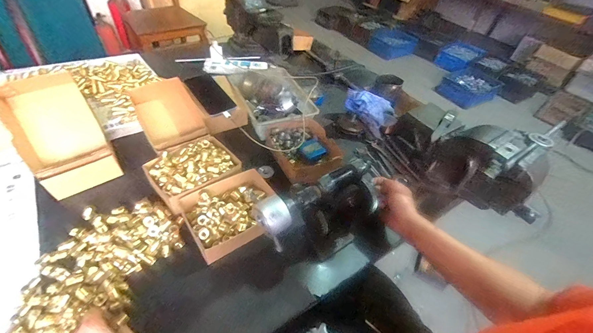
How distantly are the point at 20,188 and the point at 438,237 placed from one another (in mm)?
790

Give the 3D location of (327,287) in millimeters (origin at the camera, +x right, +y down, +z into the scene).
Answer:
(53, 206, 453)

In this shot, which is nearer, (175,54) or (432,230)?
(432,230)

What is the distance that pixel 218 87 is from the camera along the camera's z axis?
72.4cm

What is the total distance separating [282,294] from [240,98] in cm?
48.4

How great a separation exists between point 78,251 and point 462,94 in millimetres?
2846

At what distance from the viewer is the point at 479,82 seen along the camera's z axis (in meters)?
2.378

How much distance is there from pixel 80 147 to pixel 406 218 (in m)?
0.644

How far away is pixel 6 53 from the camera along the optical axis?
43.76 inches

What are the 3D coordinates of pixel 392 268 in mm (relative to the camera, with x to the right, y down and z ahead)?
(418, 444, 1157)

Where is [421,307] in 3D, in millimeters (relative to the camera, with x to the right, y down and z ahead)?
(501, 564, 1063)

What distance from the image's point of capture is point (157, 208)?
0.488 metres

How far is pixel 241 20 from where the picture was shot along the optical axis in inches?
38.34

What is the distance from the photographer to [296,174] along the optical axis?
0.578 meters

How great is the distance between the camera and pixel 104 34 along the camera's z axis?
1.902m

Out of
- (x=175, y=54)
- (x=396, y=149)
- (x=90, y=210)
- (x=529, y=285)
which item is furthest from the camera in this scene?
(x=175, y=54)

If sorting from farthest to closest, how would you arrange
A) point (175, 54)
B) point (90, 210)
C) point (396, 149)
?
point (175, 54)
point (396, 149)
point (90, 210)

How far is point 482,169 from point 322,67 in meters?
0.656

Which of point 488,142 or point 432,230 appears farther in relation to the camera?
point 488,142

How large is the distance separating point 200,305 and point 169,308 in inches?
1.79

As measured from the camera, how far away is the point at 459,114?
8.259ft

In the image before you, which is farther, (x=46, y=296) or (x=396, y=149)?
(x=396, y=149)

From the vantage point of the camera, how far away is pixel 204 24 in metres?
1.649
